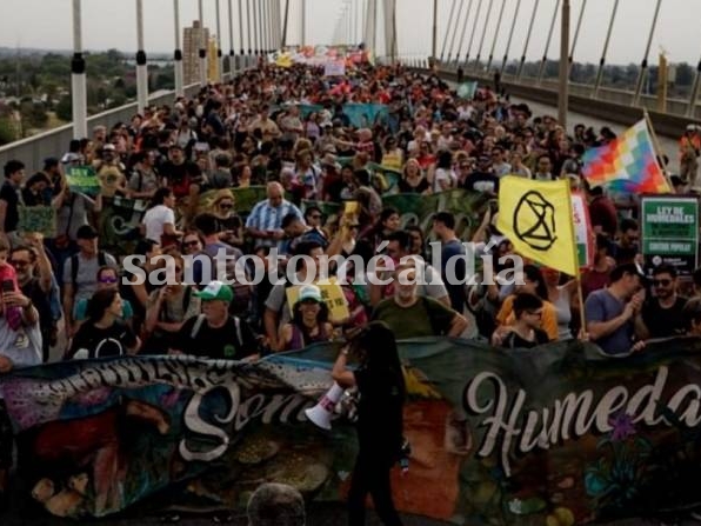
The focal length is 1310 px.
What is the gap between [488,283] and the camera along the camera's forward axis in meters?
10.4

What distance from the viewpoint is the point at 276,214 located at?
1241 centimetres

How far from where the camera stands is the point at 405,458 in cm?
711

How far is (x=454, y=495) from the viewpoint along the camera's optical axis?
7.65 metres

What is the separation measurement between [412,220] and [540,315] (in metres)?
7.68

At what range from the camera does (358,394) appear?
726 centimetres

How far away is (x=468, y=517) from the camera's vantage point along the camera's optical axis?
7629 millimetres

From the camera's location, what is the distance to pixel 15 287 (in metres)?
8.71

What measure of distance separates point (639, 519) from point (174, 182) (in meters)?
9.06

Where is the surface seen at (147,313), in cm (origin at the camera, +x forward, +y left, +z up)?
(915, 142, -35)

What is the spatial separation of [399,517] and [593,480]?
1179mm

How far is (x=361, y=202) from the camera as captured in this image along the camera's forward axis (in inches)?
526

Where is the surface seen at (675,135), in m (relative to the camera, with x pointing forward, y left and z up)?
(43.41, -10.68, 4.17)

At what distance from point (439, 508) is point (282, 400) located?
1110mm

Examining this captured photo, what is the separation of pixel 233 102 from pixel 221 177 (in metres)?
19.8

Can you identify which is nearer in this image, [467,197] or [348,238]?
[348,238]

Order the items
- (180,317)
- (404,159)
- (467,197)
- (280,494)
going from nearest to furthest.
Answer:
(280,494)
(180,317)
(467,197)
(404,159)

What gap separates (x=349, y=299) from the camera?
31.1ft

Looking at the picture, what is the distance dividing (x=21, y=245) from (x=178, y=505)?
15.9 ft

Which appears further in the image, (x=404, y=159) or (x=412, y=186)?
(x=404, y=159)

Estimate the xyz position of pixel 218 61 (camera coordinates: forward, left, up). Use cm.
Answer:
(7630, 769, 1169)

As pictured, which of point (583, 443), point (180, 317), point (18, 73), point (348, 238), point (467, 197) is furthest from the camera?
point (18, 73)

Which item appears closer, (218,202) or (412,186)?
(218,202)
